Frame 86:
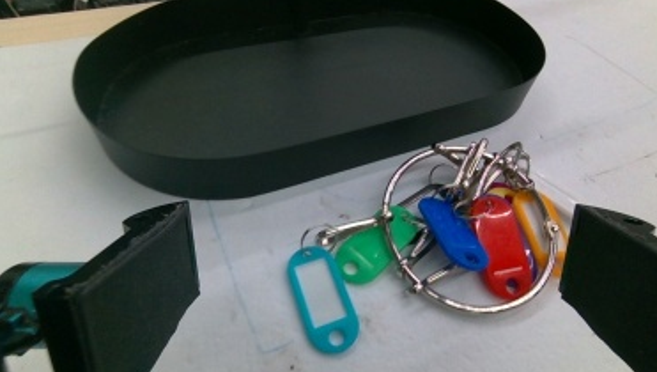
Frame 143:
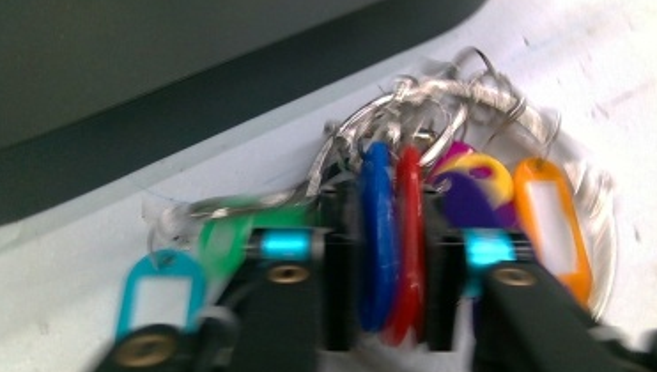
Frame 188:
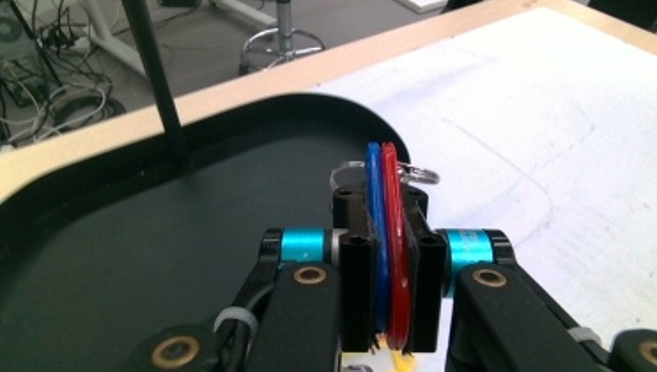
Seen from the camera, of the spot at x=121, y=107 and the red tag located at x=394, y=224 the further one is the spot at x=121, y=107.
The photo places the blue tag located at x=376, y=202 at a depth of 10.4 centimetres.
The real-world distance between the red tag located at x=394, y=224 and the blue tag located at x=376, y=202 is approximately 1.1 centimetres.
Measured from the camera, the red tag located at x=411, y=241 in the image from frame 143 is 8.0 centimetres away.
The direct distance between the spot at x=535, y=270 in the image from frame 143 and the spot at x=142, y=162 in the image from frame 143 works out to 11.4 centimetres.
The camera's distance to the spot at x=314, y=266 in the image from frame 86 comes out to 17.5 centimetres.
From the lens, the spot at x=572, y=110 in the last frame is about 38.5 centimetres away.
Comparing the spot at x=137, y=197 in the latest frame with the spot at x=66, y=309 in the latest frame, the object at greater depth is the spot at x=137, y=197 in the latest frame.
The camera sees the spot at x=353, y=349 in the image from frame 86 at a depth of 15.5 centimetres.
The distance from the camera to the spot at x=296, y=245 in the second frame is 7.6 centimetres.
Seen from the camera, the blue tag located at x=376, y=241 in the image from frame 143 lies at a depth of 8.0 centimetres.
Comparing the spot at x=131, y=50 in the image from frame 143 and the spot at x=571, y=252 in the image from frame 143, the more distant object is the spot at x=131, y=50 in the image from frame 143.
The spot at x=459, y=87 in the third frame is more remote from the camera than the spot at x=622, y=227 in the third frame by 12.1 centimetres.
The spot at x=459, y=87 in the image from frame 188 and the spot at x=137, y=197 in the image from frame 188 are 32.4 centimetres apart.
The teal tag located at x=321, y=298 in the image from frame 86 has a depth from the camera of 16.5 centimetres.
